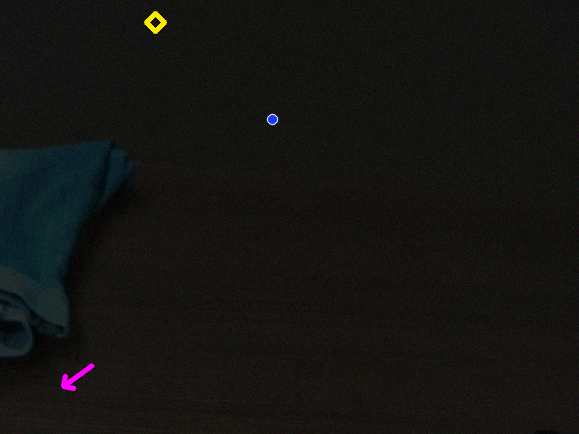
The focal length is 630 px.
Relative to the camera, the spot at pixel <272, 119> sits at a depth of 0.607 m.
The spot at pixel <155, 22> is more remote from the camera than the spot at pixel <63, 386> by 0.223 m.
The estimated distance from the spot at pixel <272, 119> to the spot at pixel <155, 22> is 0.140 m.
